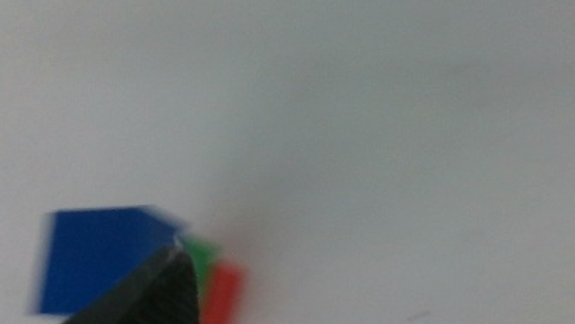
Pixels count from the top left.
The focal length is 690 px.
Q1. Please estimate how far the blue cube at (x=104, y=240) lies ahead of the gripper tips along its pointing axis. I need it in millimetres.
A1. ~213 millimetres

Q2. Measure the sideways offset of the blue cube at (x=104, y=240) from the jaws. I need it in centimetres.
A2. Left: 13.6 centimetres

